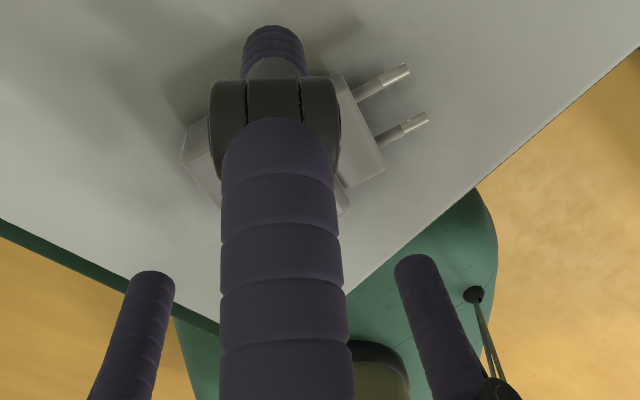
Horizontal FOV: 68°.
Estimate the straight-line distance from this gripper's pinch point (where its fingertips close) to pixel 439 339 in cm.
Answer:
5.1

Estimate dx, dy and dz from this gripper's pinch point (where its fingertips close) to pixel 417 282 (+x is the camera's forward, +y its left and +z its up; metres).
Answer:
(0.009, -0.039, -0.016)

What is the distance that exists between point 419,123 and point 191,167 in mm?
76

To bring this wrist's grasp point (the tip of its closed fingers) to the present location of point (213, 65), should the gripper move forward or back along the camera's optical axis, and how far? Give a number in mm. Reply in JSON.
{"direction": "forward", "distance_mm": 22}

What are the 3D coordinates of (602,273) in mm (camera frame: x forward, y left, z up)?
(919, -547, -142)

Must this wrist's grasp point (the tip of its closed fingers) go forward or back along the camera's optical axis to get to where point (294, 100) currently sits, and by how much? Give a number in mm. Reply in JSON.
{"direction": "back", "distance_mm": 74}

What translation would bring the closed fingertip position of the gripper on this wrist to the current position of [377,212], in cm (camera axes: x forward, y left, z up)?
(6.4, -3.4, 0.3)

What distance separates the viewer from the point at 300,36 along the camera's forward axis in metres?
0.152

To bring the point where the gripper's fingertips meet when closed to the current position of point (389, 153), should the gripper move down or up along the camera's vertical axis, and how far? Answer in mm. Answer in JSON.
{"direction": "up", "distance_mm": 26}

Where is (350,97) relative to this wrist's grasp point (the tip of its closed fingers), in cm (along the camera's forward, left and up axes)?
(1.4, -2.0, 4.0)

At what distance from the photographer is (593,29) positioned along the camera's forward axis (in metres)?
0.165

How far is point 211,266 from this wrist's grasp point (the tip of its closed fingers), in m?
0.079

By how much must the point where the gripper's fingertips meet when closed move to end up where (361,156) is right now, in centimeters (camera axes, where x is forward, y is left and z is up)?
(2.6, -2.4, 2.3)

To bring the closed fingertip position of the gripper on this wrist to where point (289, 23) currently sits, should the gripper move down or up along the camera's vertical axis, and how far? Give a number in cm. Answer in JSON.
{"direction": "up", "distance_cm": 6.4}

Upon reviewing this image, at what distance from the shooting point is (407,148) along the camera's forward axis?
0.593ft

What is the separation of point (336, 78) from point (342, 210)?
0.145 feet

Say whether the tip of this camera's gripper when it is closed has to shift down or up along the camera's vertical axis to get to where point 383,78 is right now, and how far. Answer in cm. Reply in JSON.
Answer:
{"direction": "up", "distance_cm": 4.7}

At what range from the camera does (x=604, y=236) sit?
0.863 m

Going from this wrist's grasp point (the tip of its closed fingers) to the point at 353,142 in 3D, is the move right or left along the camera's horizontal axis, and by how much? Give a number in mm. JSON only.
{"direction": "right", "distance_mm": 21}
